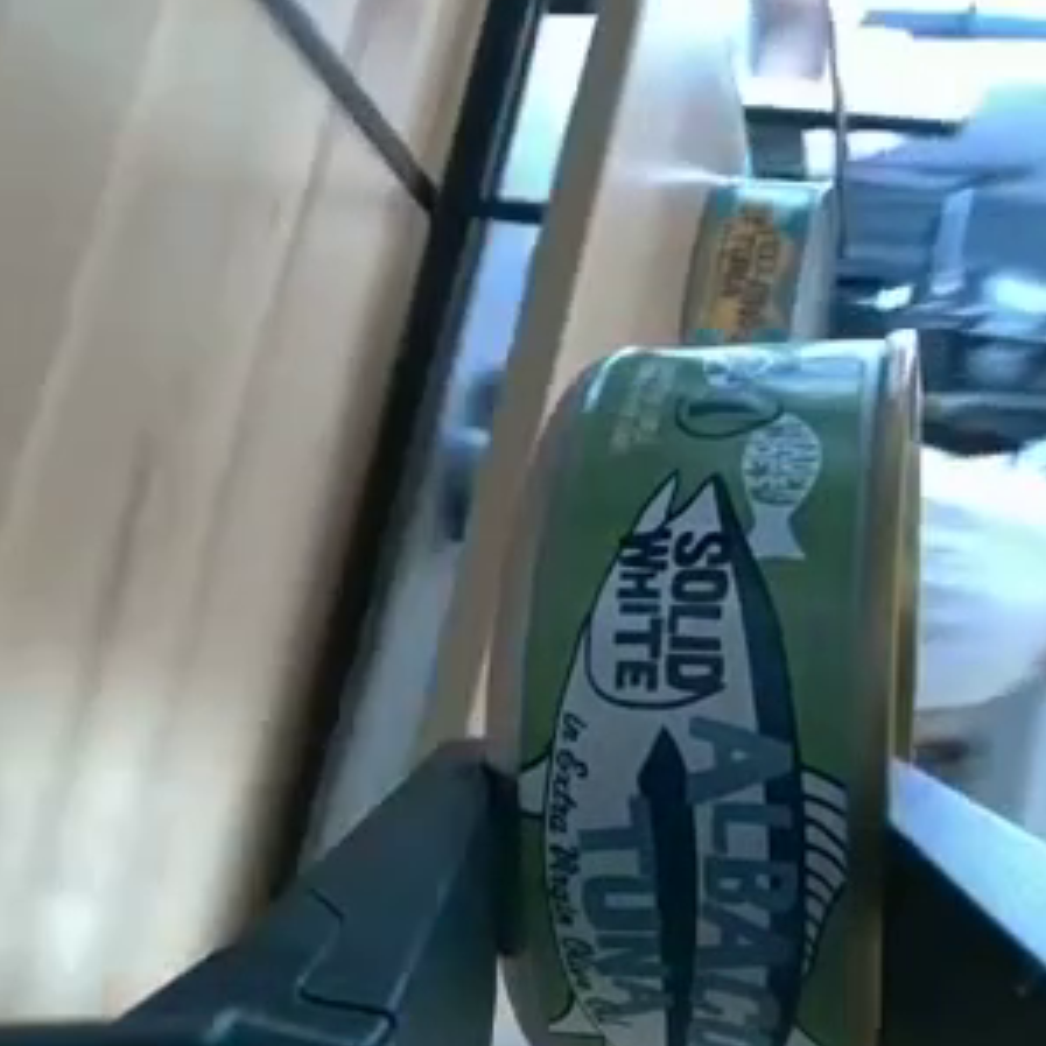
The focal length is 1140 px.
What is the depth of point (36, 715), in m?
0.323
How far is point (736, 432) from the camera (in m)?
0.092
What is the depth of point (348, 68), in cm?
41.7
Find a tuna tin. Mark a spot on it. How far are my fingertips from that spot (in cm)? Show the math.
Where the fingertips would meet: at (685, 793), depth: about 10.9 cm
Tuna tin: at (701, 694), depth: about 8.5 cm
Forward = object depth - fingertip depth = 8.5 - 10.9 = -2.4 cm
Right of the fingertips: about -0.1 cm
Down from the fingertips: about -1.1 cm
Total distance = sqrt(forward^2 + right^2 + down^2) = sqrt((-2.4)^2 + (-0.1)^2 + (-1.1)^2) = 2.6 cm
